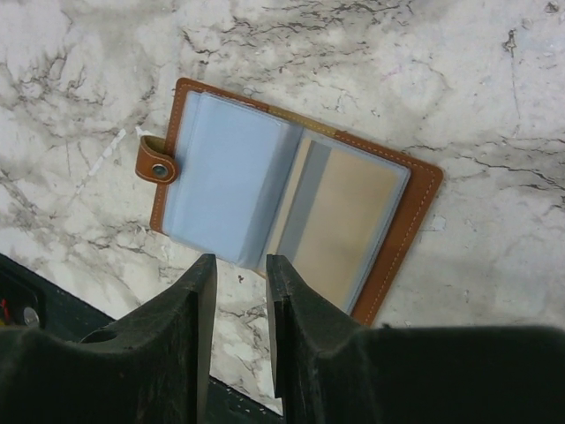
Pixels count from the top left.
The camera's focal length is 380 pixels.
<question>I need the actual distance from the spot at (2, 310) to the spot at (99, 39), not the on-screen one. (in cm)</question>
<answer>34.7 cm</answer>
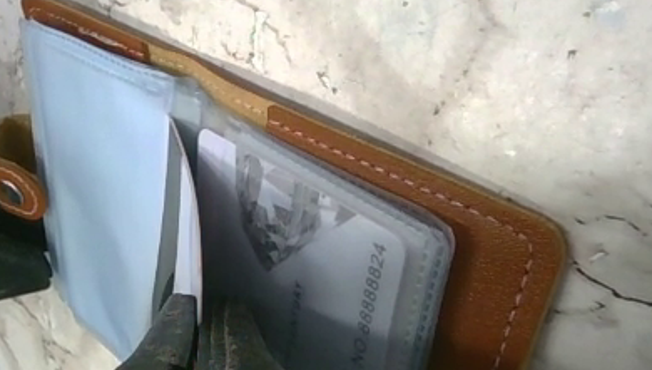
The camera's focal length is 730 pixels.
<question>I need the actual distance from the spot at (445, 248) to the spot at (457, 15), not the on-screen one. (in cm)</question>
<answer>3.5 cm</answer>
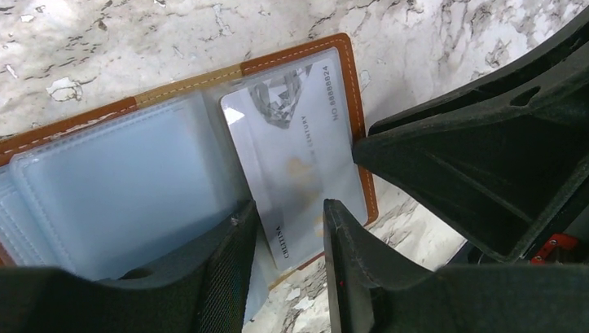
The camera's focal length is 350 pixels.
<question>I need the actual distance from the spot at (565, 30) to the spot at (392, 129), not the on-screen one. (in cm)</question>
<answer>7.2 cm</answer>
